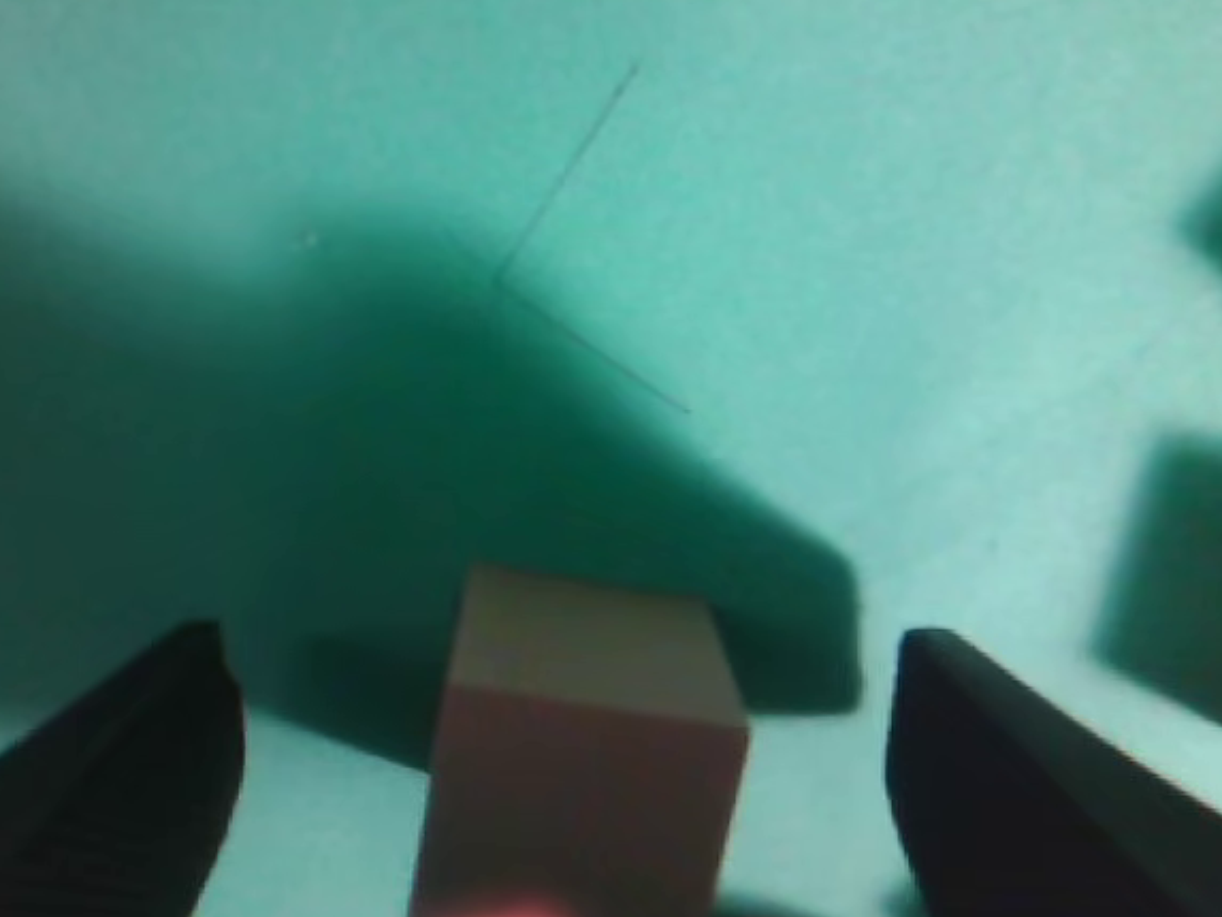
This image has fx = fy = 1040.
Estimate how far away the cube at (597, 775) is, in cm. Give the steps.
Actual size ≈ 2.9 cm
Edges: (433, 748), (736, 798)
Size in the image = √((736 − 433)² + (798 − 748)²) = 307 px
Distance = focal length × actual size / size in the image = 1040 × 2.9 / 307 = 9.8 cm
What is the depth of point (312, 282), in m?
0.125
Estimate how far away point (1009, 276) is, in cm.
12.4
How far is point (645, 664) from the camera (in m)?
0.108
